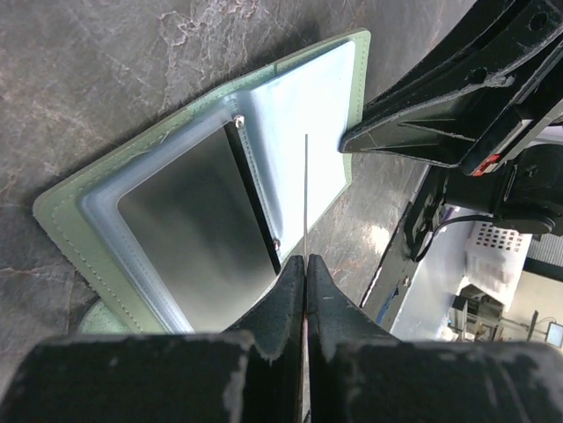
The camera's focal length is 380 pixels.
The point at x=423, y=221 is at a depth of 40.7 centimetres.
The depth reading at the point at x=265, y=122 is 16.1 centimetres.
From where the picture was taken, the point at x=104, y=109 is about 11.8 centimetres away.
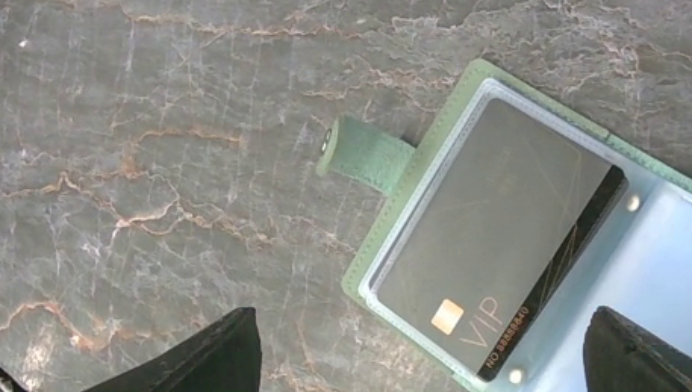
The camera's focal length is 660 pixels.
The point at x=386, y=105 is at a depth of 26.2 centimetres.
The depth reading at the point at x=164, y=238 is 31.7 centimetres.
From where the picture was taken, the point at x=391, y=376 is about 25.0 centimetres away.
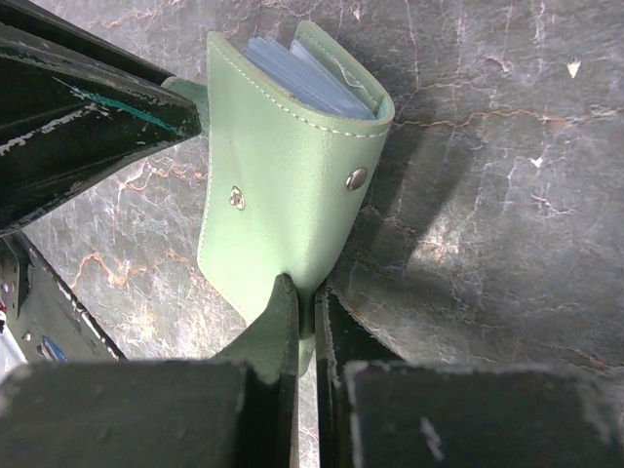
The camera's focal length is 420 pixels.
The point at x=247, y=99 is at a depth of 12.3 centimetres.
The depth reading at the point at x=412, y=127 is 13.4 centimetres.
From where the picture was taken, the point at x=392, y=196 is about 14.1 centimetres away.
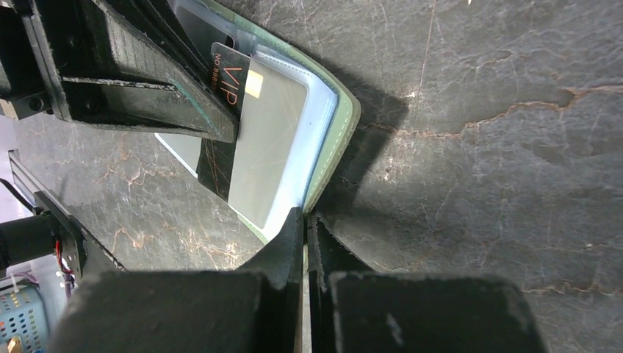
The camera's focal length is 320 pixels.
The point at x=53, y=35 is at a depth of 13.5 centimetres.
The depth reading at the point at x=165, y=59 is 14.4 centimetres.
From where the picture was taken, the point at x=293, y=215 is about 12.9 centimetres away.
